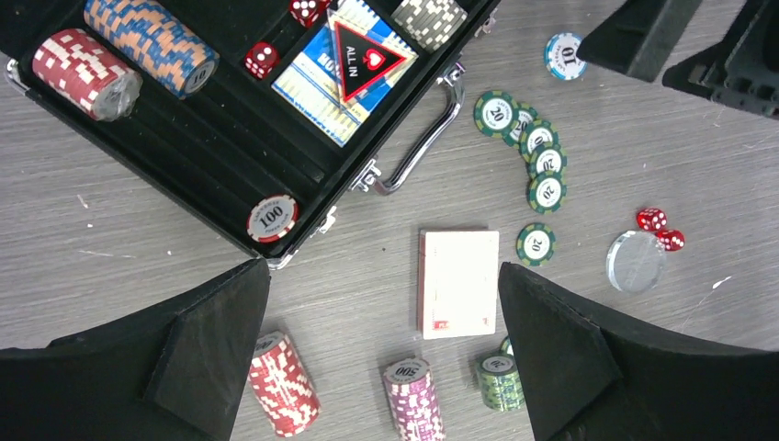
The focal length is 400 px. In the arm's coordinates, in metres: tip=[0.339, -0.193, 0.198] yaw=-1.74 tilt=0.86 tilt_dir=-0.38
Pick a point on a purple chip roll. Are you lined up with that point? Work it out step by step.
Purple chip roll: pixel (410, 386)
Where the gripper would land if lowered straight down: (332, 235)
Offset right in the image ≈ 0.057 m
Offset up in the image ≈ -0.117 m
Image right, in the arm's axes = (cos(yaw), sin(yaw)) = (cos(-1.74), sin(-1.74)) = (-0.168, -0.986)
Image up, in the arm's axes = (-sin(yaw), cos(yaw)) = (0.986, -0.168)
Move = offset right * image right + offset up * image up = 0.057 * (-0.168, -0.986) + (-0.117) * (0.986, -0.168) = (-0.125, -0.037) m
Goal = tip + move = (0.339, -0.193) + (-0.125, -0.037) = (0.214, -0.230) m
Length of the move = sqrt((-0.125)^2 + (-0.037)^2) = 0.130 m
Lined up (within 0.02 m)? 0.130 >= 0.02, so no
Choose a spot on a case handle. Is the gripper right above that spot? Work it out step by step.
Case handle: pixel (385, 187)
Where the gripper would land if lowered straight down: (332, 235)
Offset right in the image ≈ 0.040 m
Offset up in the image ≈ 0.038 m
Image right, in the arm's axes = (cos(yaw), sin(yaw)) = (cos(-1.74), sin(-1.74)) = (-0.168, -0.986)
Image up, in the arm's axes = (-sin(yaw), cos(yaw)) = (0.986, -0.168)
Move = offset right * image right + offset up * image up = 0.040 * (-0.168, -0.986) + 0.038 * (0.986, -0.168) = (0.031, -0.046) m
Goal = tip + move = (0.339, -0.193) + (0.031, -0.046) = (0.370, -0.239) m
Length of the move = sqrt(0.031^2 + (-0.046)^2) = 0.055 m
Lined up (within 0.02 m)? 0.055 >= 0.02, so no
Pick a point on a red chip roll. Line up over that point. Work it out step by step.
Red chip roll: pixel (76, 66)
Where the gripper would land if lowered straight down: (332, 235)
Offset right in the image ≈ -0.156 m
Offset up in the image ≈ 0.106 m
Image right, in the arm's axes = (cos(yaw), sin(yaw)) = (cos(-1.74), sin(-1.74)) = (-0.168, -0.986)
Image up, in the arm's axes = (-sin(yaw), cos(yaw)) = (0.986, -0.168)
Move = offset right * image right + offset up * image up = -0.156 * (-0.168, -0.986) + 0.106 * (0.986, -0.168) = (0.131, 0.136) m
Goal = tip + move = (0.339, -0.193) + (0.131, 0.136) = (0.470, -0.057) m
Length of the move = sqrt(0.131^2 + 0.136^2) = 0.189 m
Already lined up (within 0.02 m)? 0.189 >= 0.02, so no
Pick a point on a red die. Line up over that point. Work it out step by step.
Red die: pixel (650, 218)
Where the gripper would land if lowered straight down: (332, 235)
Offset right in the image ≈ 0.302 m
Offset up in the image ≈ 0.013 m
Image right, in the arm's axes = (cos(yaw), sin(yaw)) = (cos(-1.74), sin(-1.74)) = (-0.168, -0.986)
Image up, in the arm's axes = (-sin(yaw), cos(yaw)) = (0.986, -0.168)
Move = offset right * image right + offset up * image up = 0.302 * (-0.168, -0.986) + 0.013 * (0.986, -0.168) = (-0.038, -0.300) m
Goal = tip + move = (0.339, -0.193) + (-0.038, -0.300) = (0.301, -0.493) m
Length of the move = sqrt((-0.038)^2 + (-0.300)^2) = 0.302 m
Already lined up (within 0.02 m)? 0.302 >= 0.02, so no
